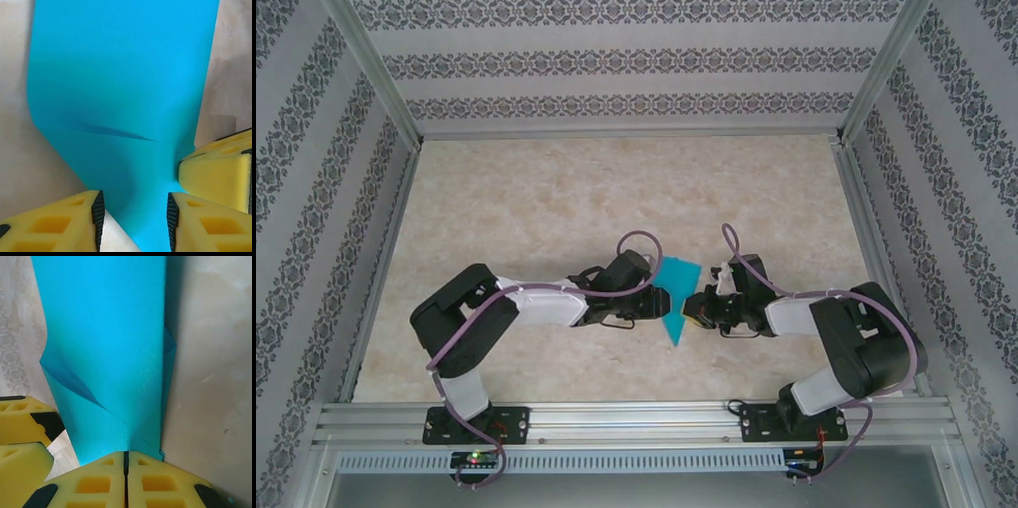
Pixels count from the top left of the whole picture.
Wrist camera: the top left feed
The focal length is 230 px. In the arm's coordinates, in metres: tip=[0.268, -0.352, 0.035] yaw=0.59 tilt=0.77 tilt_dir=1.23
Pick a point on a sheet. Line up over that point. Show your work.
Sheet: at (126, 82)
Going straight down, the gripper lands at: (110, 189)
Offset right in the image ≈ 0.008 m
Offset up in the image ≈ 0.051 m
Image right, in the arm's axes = (cos(yaw), sin(yaw)) = (cos(0.59), sin(0.59)) = (0.831, 0.556)
Image up, in the arm's axes = (-sin(yaw), cos(yaw)) = (-0.556, 0.831)
Move = offset right · image right + offset up · image up = 0.008 · (0.831, 0.556) + 0.051 · (-0.556, 0.831) = (-0.022, 0.047) m
Goal = tip + move = (0.268, -0.352) + (-0.022, 0.047) = (0.246, -0.305) m
Length of the move = √((-0.022)² + 0.047²) = 0.052 m
Already lined up (within 0.02 m)? 0.052 ≥ 0.02, so no
